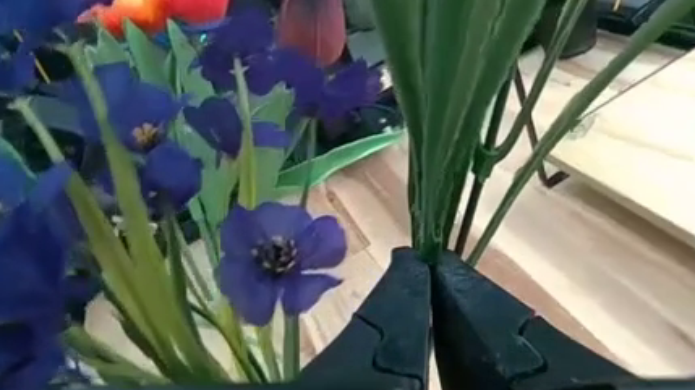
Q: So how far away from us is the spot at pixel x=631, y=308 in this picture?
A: The distance from the camera to the spot at pixel x=631, y=308 is 35.0 cm.
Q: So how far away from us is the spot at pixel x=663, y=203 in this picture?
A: The distance from the camera to the spot at pixel x=663, y=203 is 34.9 cm.
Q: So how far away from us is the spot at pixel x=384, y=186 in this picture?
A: The distance from the camera to the spot at pixel x=384, y=186 is 58.4 cm.
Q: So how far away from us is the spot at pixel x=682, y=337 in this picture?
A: The distance from the camera to the spot at pixel x=682, y=337 is 31.9 cm.
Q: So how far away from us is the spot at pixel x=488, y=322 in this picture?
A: The distance from the camera to the spot at pixel x=488, y=322 is 7.1 cm.
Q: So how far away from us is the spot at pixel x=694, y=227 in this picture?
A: The distance from the camera to the spot at pixel x=694, y=227 is 32.4 cm.
